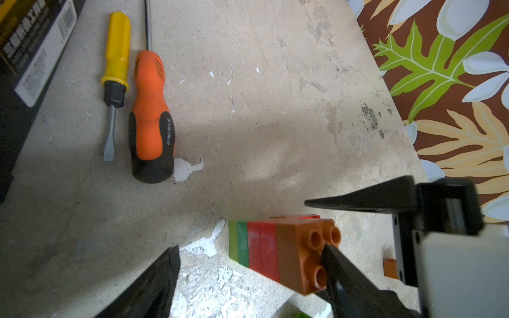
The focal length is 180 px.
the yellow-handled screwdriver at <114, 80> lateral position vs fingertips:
11.0cm to the left.
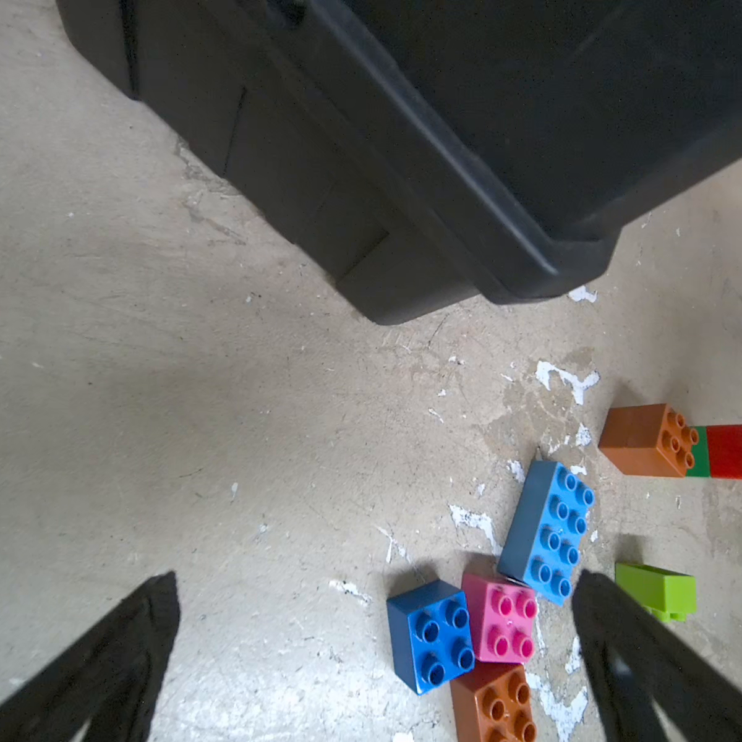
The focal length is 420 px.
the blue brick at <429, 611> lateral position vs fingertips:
2.1cm to the right.
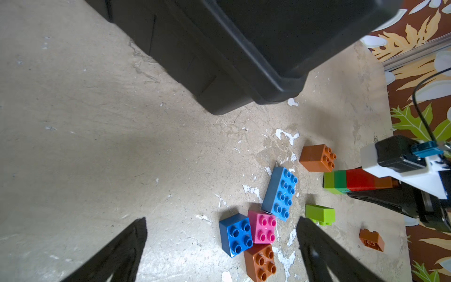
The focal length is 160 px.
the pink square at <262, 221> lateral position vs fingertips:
4.7cm to the right.
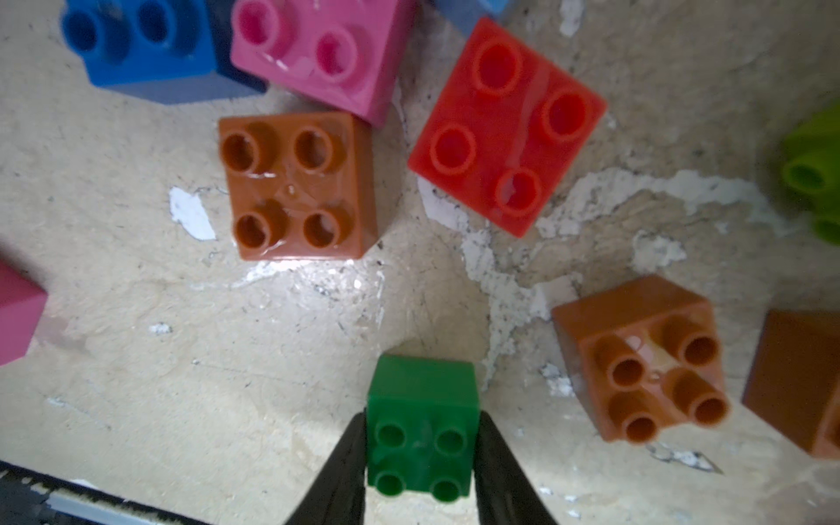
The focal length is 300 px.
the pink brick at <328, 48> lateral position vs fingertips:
1.9cm to the left.
